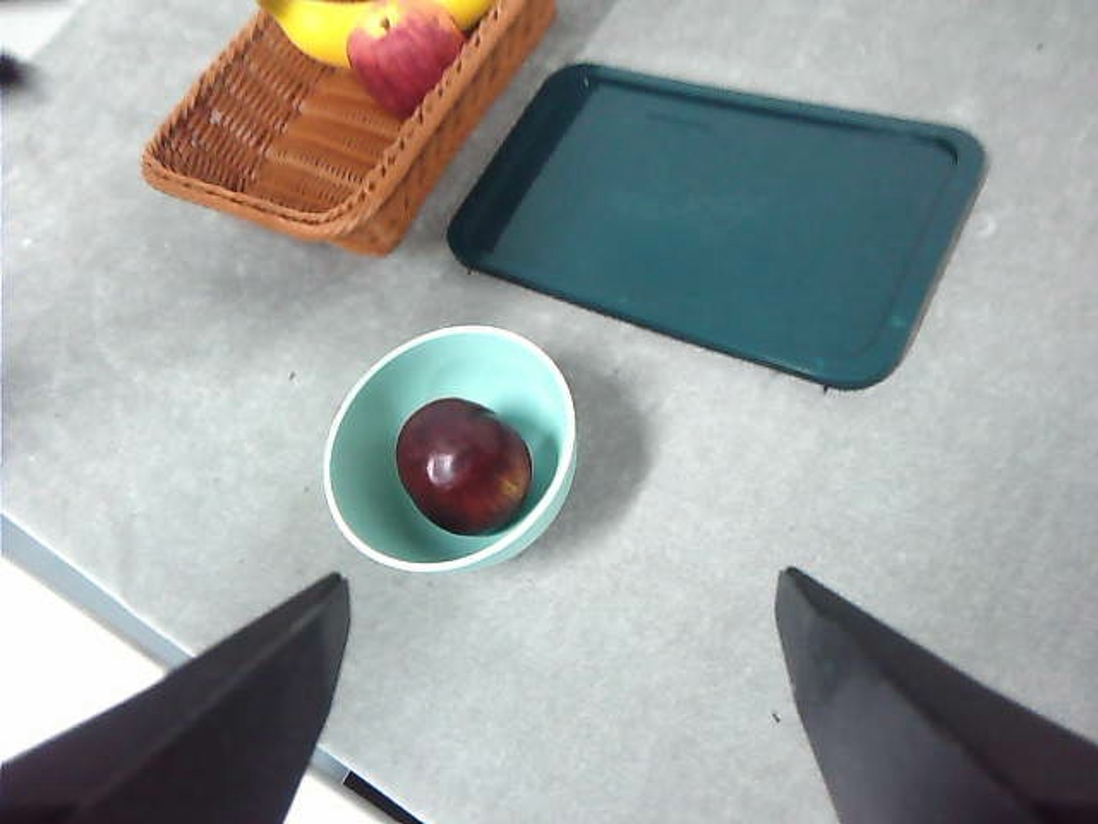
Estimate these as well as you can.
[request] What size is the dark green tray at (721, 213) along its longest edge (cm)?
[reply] I'd put the dark green tray at (721, 213) at 27.0 cm.
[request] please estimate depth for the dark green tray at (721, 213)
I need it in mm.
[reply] I'd say 427 mm.
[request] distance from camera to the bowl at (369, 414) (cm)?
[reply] It's about 38.9 cm away.
